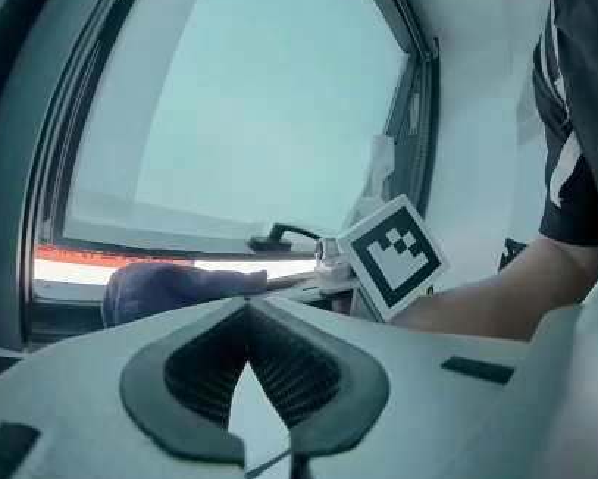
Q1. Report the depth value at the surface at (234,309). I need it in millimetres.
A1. 98 millimetres

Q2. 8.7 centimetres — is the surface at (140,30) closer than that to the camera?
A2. no

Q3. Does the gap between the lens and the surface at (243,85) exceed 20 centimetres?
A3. yes

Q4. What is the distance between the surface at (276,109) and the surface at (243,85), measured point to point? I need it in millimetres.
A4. 87 millimetres

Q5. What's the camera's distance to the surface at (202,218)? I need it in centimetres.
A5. 36.2 centimetres

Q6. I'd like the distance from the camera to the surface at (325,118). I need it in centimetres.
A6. 48.0 centimetres

